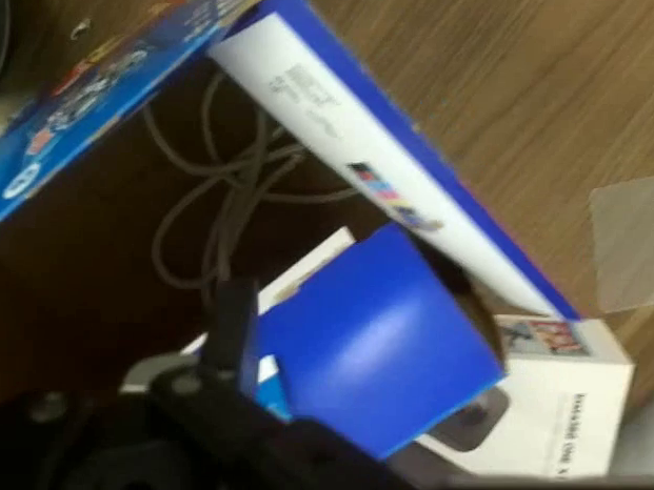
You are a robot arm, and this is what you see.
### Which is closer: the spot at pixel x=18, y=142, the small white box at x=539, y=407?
The spot at pixel x=18, y=142 is closer to the camera.

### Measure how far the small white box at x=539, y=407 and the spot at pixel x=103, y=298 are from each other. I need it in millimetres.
approx 291 mm

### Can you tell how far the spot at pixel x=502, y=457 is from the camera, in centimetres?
Approximately 51.2 cm.

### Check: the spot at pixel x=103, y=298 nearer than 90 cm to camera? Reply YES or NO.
YES

